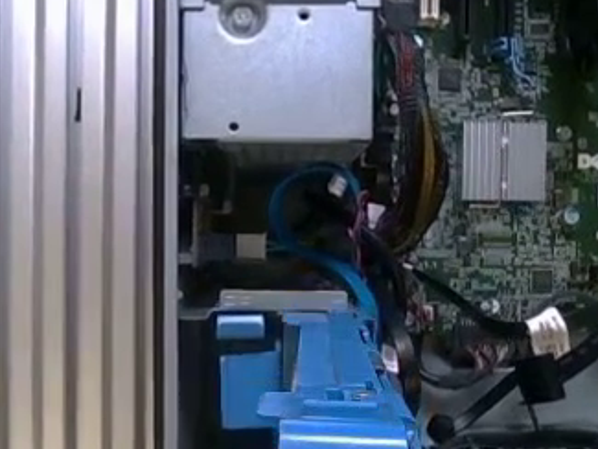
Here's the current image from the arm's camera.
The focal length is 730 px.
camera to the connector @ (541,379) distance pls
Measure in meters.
Around 0.212 metres.
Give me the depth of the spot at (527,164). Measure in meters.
I'd say 0.382 metres.
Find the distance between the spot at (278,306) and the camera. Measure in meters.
0.250 metres.
